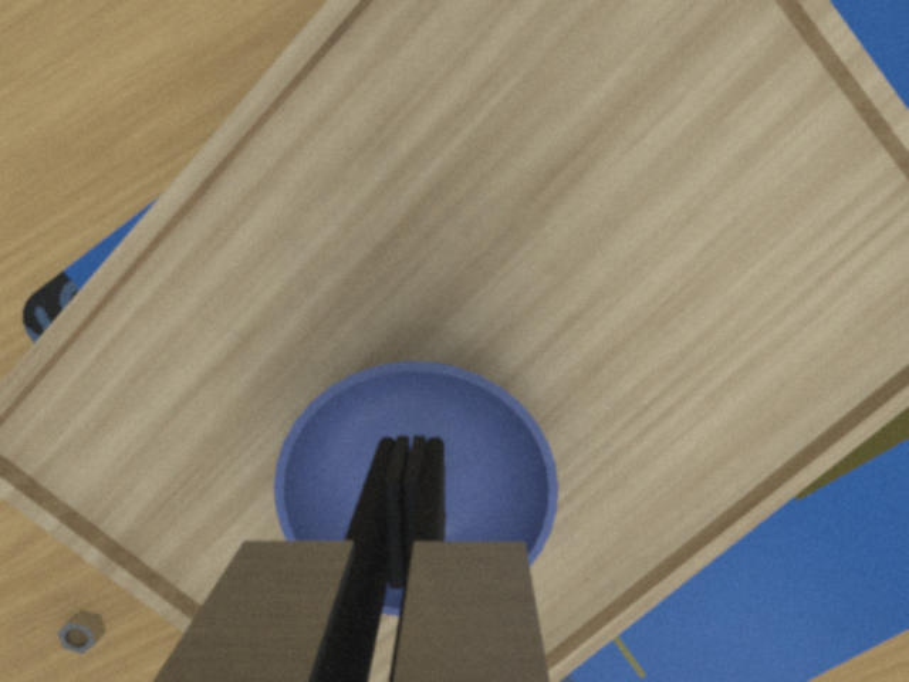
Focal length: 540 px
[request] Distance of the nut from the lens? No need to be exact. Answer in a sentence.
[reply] The nut sits about 209 millimetres away.
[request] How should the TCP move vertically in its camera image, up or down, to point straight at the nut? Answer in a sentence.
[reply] I'd say down.
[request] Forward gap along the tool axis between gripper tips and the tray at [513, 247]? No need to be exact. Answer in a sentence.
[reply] The tray is 86 millimetres ahead.
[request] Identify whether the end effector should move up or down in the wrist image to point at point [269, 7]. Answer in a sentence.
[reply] Move up in the image.
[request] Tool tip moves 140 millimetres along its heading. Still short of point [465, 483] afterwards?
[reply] no
